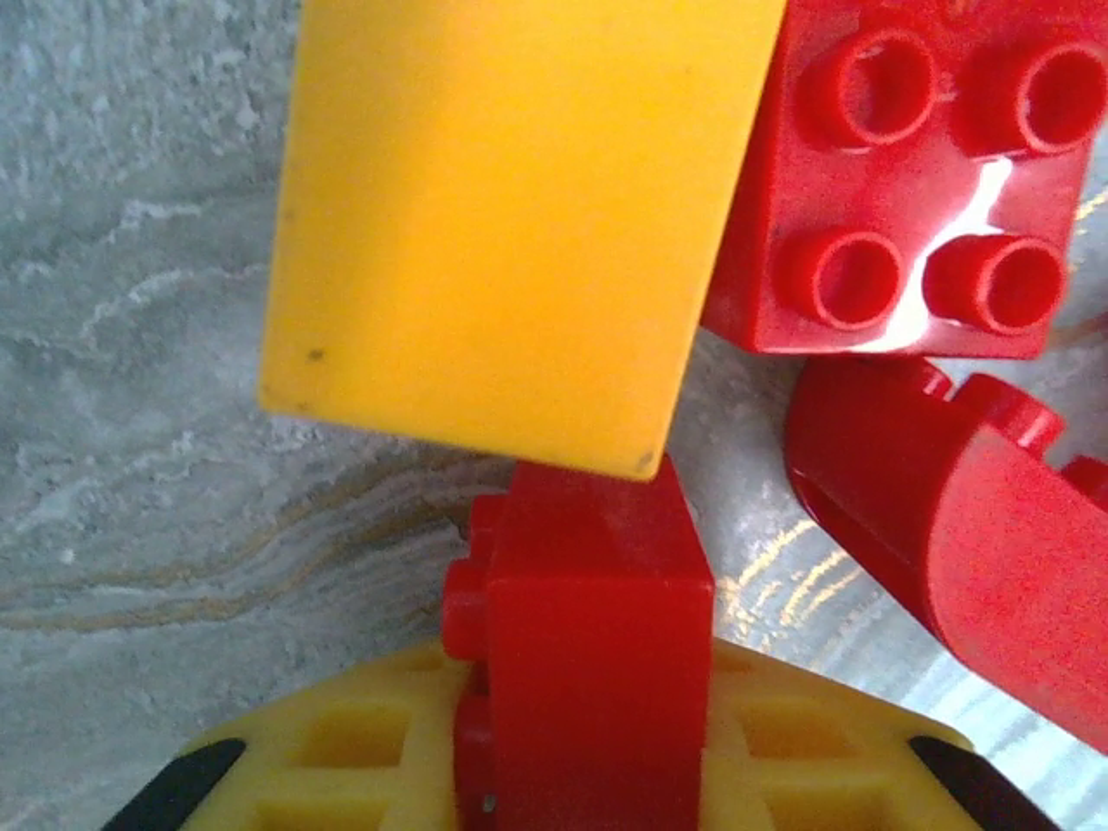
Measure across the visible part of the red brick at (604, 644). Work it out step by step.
Physical span ≈ 2.6 cm
Edges: (445, 644), (712, 644)
Span in the image = 712 - 445 = 267 px
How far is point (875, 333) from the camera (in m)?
0.065
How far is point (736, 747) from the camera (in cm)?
6.2
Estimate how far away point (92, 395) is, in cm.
8.0
